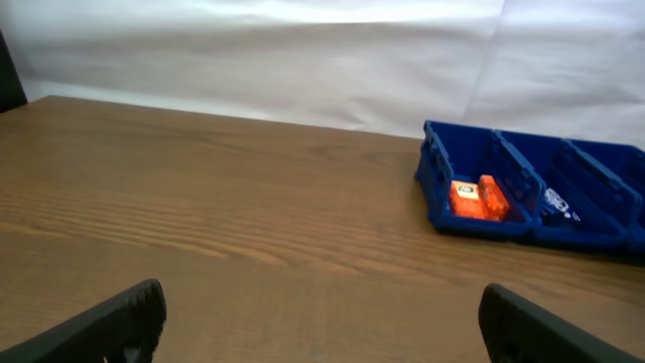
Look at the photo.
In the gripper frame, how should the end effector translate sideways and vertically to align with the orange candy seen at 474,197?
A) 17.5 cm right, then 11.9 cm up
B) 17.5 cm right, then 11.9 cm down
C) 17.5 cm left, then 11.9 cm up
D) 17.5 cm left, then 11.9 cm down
B
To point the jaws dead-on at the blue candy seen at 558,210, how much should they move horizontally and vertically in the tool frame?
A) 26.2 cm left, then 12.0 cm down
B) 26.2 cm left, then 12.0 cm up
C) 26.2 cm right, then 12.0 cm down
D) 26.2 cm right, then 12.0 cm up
C
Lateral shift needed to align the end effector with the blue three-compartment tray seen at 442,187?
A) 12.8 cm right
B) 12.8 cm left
A
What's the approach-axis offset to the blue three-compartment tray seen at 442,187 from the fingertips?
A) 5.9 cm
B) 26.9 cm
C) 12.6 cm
B
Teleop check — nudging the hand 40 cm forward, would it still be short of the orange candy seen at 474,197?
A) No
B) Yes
A
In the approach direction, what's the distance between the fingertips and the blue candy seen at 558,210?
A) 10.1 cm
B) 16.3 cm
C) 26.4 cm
C
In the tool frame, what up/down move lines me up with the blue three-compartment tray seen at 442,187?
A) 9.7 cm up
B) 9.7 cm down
B
